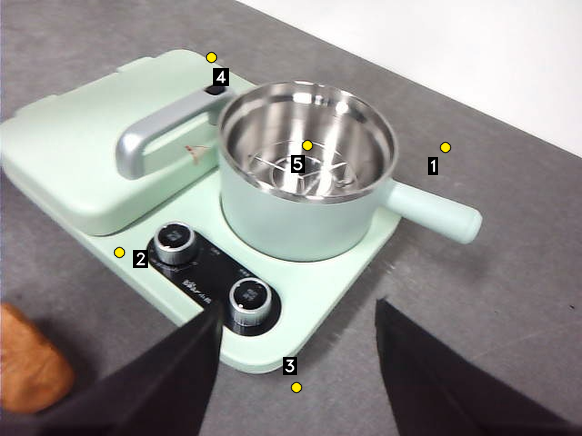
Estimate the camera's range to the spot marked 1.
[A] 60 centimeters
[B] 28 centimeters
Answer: [A] 60 centimeters
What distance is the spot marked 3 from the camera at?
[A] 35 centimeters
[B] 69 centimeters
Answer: [A] 35 centimeters
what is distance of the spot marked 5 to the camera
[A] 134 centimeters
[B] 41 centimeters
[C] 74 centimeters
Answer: [B] 41 centimeters
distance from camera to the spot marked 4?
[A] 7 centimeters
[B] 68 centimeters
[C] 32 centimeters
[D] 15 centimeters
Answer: [B] 68 centimeters
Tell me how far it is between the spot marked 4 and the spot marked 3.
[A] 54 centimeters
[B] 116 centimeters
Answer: [A] 54 centimeters
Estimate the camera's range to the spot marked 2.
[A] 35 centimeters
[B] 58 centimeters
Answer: [A] 35 centimeters
